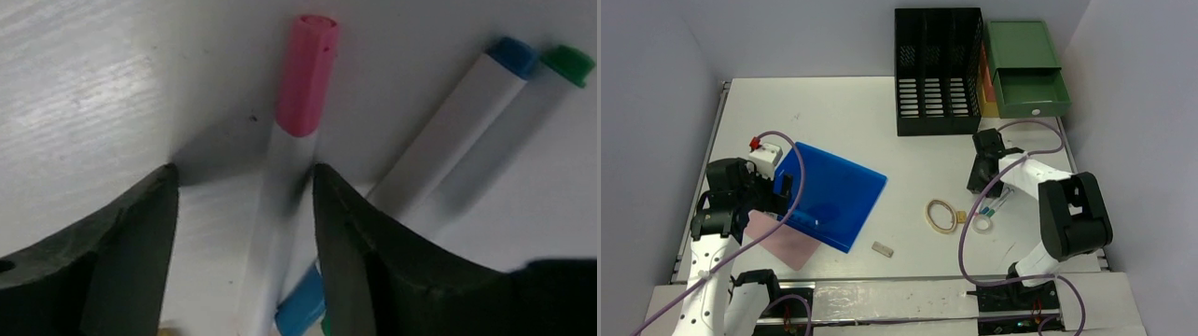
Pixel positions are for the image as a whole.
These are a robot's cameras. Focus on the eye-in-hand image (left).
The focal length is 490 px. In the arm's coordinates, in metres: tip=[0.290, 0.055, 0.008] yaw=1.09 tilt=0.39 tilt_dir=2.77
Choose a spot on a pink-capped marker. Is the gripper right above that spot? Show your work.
Pink-capped marker: pixel (303, 78)
Where the gripper would land: (243, 174)
Gap right in the image ~ 0.017 m
Gap up in the image ~ 0.035 m
Image right, in the arm's axes = (cos(yaw), sin(yaw)) = (cos(1.09), sin(1.09)) = (0.462, 0.887)
Image up, in the arm's axes = (-sin(yaw), cos(yaw)) = (-0.887, 0.462)
Move = gap right * image right + gap up * image up = 0.017 * (0.462, 0.887) + 0.035 * (-0.887, 0.462) = (-0.023, 0.031) m
Target = tip + move = (0.290, 0.055) + (-0.023, 0.031) = (0.267, 0.086) m
Length of the move = sqrt((-0.023)**2 + 0.031**2) = 0.039 m
Lined up (within 0.02 m)? 0.039 >= 0.02, so no
